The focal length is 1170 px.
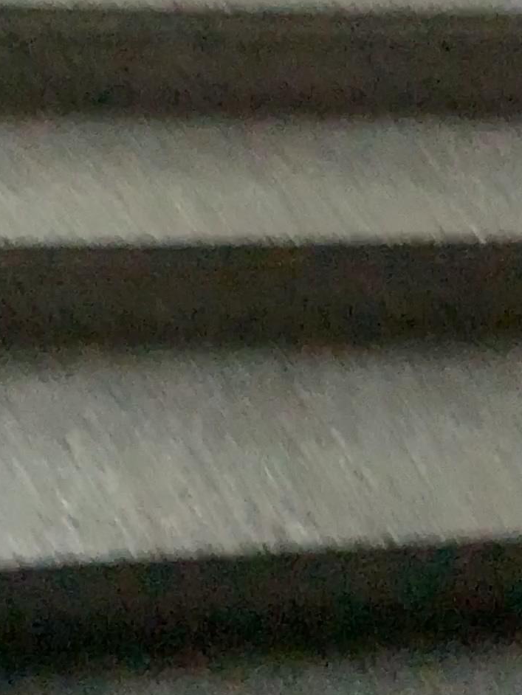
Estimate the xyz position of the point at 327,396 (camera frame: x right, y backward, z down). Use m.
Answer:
(0.07, -1.32, 0.05)

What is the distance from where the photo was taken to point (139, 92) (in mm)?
1489

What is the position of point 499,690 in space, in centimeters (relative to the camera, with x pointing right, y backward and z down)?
(24, -122, 34)

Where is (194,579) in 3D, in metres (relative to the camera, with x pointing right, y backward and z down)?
(-0.07, -1.21, 0.23)

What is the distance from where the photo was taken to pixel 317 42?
150 centimetres

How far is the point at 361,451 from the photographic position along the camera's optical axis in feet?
4.10

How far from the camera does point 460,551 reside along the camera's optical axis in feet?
4.04

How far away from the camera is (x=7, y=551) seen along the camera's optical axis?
1.16m

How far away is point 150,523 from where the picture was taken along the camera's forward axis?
46.0 inches

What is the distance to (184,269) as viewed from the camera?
4.42ft

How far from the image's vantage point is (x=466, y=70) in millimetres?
1559

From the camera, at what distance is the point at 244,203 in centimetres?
136
